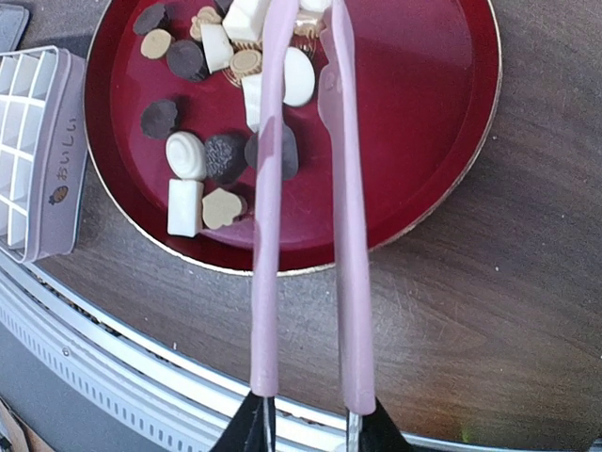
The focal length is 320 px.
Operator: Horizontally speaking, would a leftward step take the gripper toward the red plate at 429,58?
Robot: no
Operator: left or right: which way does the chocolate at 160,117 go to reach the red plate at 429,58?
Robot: right
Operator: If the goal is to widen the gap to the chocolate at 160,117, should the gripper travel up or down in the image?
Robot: down
